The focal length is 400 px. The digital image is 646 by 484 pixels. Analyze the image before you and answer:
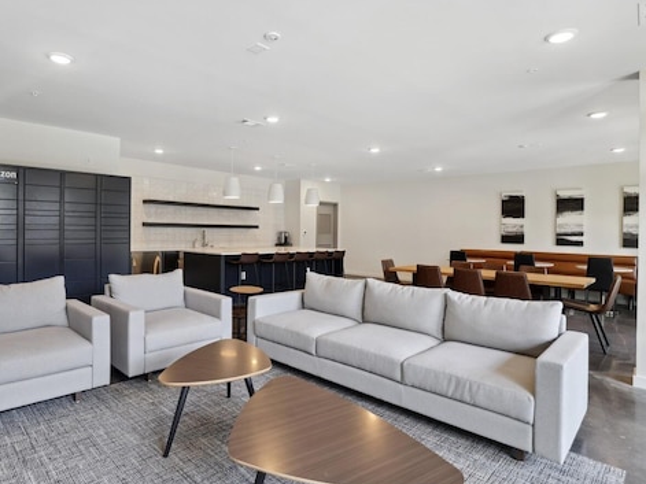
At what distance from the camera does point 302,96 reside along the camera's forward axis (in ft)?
13.2

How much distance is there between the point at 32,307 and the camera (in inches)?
119

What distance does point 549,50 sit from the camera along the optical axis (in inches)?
123

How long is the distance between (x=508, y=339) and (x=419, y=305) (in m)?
0.70

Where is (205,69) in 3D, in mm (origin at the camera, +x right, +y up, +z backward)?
(-1033, 1504, -3287)

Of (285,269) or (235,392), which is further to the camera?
(285,269)

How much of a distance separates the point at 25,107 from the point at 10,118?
27.1 inches

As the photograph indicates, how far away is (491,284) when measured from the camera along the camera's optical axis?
5.80m

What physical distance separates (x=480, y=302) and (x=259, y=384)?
1898mm

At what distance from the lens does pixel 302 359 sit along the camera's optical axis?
3447 millimetres

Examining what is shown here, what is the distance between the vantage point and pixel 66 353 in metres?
2.69

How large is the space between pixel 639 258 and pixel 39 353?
188 inches

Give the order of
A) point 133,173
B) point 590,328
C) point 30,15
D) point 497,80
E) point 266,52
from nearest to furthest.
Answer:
point 30,15
point 266,52
point 497,80
point 590,328
point 133,173

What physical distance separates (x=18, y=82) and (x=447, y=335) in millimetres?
4481

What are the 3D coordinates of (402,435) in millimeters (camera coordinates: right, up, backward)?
(334, -838, -1808)

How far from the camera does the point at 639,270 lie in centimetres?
366

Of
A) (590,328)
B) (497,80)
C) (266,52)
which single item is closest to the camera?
(266,52)

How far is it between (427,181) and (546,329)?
7769mm

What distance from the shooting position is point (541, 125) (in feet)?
17.4

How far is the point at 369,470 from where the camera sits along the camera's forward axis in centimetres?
155

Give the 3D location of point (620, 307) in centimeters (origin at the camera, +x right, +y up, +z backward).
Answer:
(501, -110, -734)

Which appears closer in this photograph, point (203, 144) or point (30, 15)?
point (30, 15)

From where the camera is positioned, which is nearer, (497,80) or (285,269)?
(497,80)
